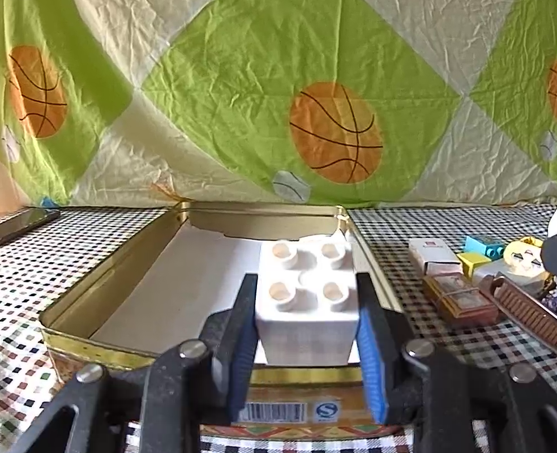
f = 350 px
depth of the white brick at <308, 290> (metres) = 0.10
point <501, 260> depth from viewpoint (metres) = 0.31
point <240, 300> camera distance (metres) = 0.10
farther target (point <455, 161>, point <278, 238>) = point <455, 161>
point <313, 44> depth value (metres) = 0.48
